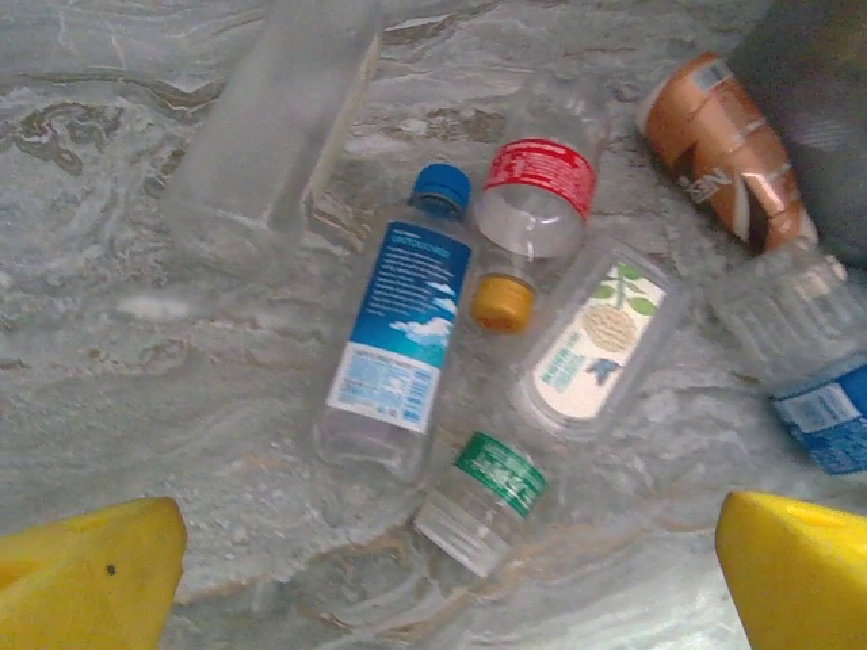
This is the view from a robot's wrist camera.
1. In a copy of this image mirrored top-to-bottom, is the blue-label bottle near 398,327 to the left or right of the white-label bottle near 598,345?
left
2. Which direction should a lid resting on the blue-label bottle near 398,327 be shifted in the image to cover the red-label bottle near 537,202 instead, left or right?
right
